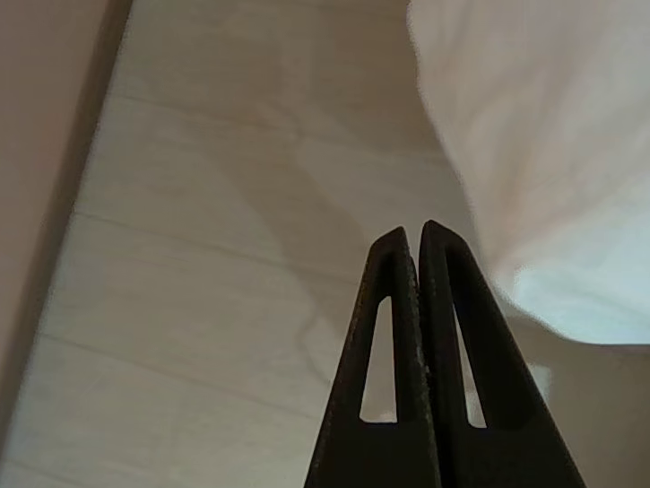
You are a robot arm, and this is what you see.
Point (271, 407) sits 82.0 cm from the camera.
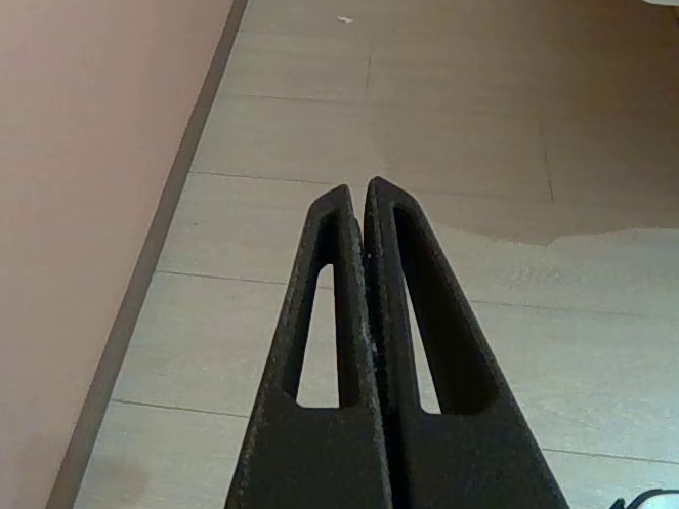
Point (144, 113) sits 81.7 cm from the camera.
